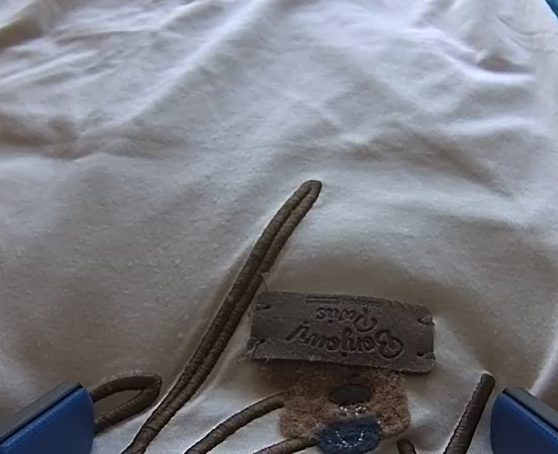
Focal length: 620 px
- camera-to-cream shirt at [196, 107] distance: 22.9 cm
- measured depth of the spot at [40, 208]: 19.0 cm
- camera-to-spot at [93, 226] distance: 18.3 cm
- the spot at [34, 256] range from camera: 17.4 cm
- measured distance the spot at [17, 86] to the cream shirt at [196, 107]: 8.6 cm
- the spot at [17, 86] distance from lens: 24.8 cm
